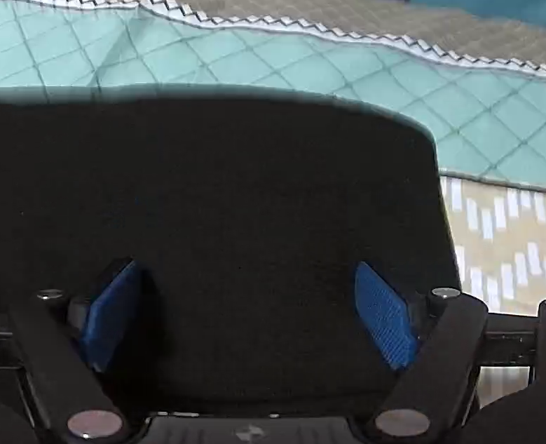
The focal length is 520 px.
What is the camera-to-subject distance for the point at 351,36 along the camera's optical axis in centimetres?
28.1

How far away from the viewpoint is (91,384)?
2.71 inches

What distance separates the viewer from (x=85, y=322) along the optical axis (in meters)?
0.095

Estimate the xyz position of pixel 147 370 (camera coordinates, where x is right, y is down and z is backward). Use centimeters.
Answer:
(-3.4, 4.2, -14.1)

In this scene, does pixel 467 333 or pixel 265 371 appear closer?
pixel 467 333

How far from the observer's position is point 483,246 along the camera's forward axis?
0.663 ft

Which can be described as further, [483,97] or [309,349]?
[483,97]

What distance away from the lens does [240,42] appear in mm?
273

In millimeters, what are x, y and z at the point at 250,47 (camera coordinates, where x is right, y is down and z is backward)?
(-12, -93, -271)

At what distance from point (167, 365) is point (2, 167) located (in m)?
0.105

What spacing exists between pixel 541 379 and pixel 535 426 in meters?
0.013

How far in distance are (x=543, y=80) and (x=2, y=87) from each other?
30.3cm

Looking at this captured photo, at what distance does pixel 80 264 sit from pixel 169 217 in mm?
34

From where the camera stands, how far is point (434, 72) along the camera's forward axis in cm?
26.8

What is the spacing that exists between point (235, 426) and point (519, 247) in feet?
0.582

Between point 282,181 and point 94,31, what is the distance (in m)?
0.166

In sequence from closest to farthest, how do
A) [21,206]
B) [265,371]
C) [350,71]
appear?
[265,371] < [21,206] < [350,71]

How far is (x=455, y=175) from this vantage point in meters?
0.226

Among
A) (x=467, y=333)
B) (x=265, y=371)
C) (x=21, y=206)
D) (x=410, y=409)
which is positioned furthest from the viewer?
(x=21, y=206)

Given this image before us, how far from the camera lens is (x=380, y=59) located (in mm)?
270

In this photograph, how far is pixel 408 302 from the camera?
0.350ft

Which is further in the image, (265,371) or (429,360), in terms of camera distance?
(265,371)

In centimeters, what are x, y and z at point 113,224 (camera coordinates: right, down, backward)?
(-5.2, 0.2, -16.8)
